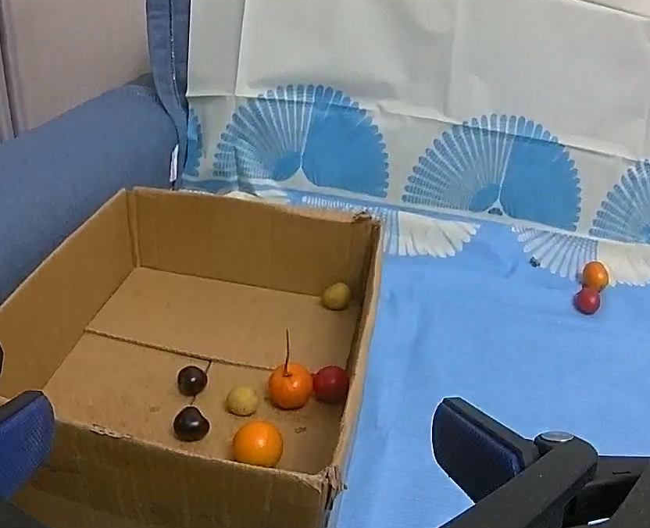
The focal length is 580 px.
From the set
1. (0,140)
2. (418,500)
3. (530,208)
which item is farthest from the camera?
(0,140)

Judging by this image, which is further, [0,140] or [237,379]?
[0,140]

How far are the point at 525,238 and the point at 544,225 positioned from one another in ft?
0.206

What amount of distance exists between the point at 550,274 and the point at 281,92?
0.458 metres

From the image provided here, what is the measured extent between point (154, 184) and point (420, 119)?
391 millimetres

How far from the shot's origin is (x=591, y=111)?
78.4 centimetres

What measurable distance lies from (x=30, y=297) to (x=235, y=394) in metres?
0.193

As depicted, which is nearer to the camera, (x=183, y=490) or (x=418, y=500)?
(x=183, y=490)

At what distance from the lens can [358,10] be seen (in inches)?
31.03

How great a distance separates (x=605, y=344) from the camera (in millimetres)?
623

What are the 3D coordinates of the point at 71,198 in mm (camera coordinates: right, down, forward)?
(-275, -73, 593)

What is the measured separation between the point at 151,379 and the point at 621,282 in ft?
2.016

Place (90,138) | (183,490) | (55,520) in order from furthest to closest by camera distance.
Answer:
(90,138), (55,520), (183,490)

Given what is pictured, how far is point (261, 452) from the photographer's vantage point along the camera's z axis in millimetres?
407

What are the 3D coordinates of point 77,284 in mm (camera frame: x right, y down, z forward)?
(-237, 20, 528)

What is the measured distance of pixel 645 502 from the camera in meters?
0.069

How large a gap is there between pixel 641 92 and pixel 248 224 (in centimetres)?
61.9

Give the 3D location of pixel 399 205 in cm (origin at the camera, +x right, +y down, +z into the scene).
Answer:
(11.2, -8.7, 86.8)

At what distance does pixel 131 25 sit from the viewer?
3.336 feet

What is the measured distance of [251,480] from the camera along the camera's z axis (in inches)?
12.14

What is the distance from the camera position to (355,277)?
617mm

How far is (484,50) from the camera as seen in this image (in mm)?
782

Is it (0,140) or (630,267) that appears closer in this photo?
(630,267)
